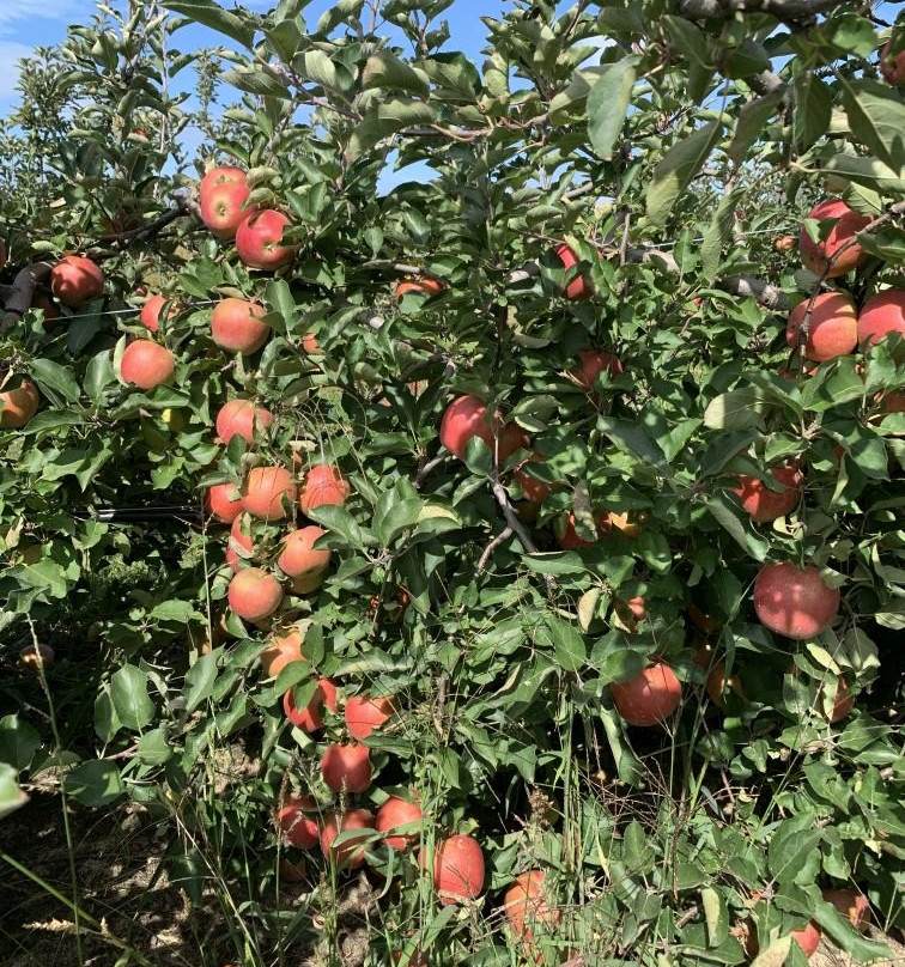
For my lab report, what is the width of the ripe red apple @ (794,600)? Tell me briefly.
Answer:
8.5 centimetres
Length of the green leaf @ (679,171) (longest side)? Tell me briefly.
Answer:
7.9 centimetres, roughly.
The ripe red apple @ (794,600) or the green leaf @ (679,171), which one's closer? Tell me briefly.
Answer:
Should be the green leaf.
